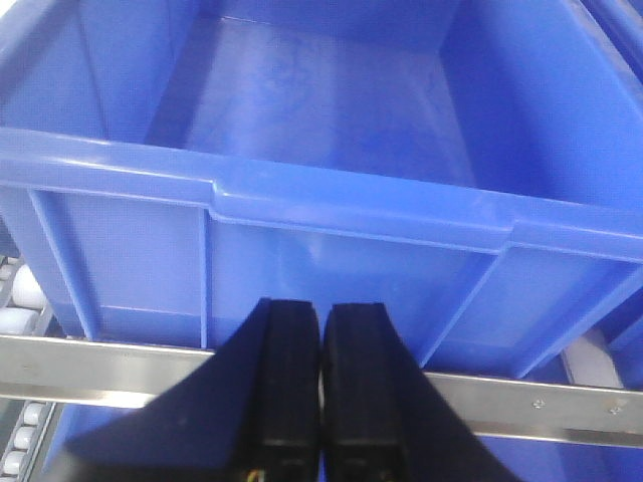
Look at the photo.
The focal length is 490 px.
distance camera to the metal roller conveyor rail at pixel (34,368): 323mm
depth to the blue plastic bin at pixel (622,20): 372mm
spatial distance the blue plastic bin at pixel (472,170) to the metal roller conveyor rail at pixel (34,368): 405mm
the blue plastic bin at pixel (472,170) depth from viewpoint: 491mm
